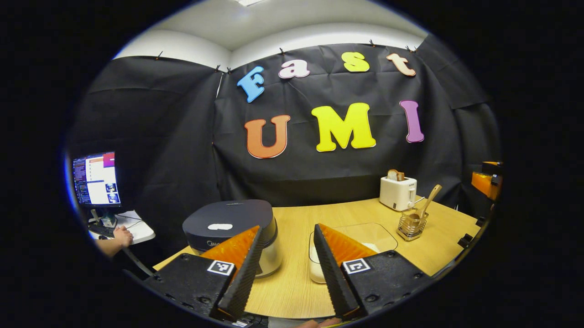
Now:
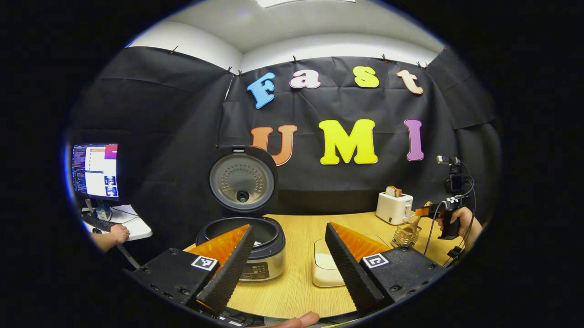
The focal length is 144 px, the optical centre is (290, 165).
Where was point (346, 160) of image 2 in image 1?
[343, 146]
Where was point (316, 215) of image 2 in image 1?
[317, 205]
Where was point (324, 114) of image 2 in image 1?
[316, 101]
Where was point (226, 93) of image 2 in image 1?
[217, 91]
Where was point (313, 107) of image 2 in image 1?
[304, 95]
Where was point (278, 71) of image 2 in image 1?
[267, 64]
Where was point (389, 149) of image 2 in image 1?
[387, 131]
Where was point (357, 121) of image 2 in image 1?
[350, 106]
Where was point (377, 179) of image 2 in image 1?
[377, 163]
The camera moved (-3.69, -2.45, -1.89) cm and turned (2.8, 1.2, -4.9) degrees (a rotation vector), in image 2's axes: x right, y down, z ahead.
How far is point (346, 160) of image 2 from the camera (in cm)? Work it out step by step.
Same point in image 1: (343, 146)
Lens distortion: small
With the camera's turn undone = (343, 146) rotated by (-2.8, -1.2, 4.9) degrees = (340, 158)
Shift in x = 340 - 346 = -6 px, too small to triangulate
Depth by eye ≈ 77.5 cm
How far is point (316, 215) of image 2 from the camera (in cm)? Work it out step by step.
Same point in image 1: (317, 205)
Lens distortion: too large to triangulate
Depth by eye ≈ 81.3 cm
